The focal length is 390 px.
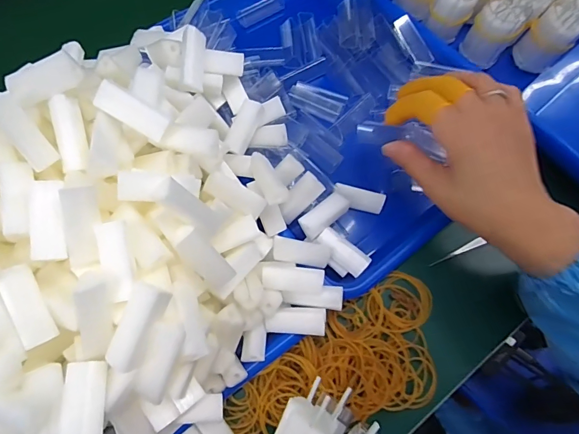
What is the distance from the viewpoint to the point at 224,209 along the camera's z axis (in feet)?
0.86

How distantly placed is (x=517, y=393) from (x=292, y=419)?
490mm

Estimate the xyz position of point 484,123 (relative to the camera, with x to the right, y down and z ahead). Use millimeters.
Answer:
(132, -64, 273)

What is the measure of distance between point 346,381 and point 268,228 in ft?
0.44

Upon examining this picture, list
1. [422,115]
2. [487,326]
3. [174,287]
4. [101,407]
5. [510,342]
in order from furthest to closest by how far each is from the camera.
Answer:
[510,342]
[487,326]
[422,115]
[174,287]
[101,407]

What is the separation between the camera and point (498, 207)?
27.6cm

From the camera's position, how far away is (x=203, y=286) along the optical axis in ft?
0.83

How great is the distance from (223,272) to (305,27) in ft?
0.98

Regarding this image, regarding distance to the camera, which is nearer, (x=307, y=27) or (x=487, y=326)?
(x=487, y=326)

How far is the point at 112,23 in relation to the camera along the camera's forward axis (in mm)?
1756

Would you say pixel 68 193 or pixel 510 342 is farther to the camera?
pixel 510 342

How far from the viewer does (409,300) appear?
1.130ft

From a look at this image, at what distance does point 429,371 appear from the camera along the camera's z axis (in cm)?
33.0

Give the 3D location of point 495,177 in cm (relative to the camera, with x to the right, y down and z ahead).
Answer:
(13.8, -2.7, 27.1)

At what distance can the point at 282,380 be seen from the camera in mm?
308

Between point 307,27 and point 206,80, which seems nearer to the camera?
point 206,80

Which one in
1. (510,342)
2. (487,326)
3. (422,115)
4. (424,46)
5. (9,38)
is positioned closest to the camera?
(422,115)

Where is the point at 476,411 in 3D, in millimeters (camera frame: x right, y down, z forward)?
(248, 260, 539)

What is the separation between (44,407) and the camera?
190 mm

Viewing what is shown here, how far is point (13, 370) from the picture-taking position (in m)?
0.19

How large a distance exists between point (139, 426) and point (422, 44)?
0.41m

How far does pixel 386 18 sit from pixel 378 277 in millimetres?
273

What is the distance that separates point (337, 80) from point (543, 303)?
0.889ft
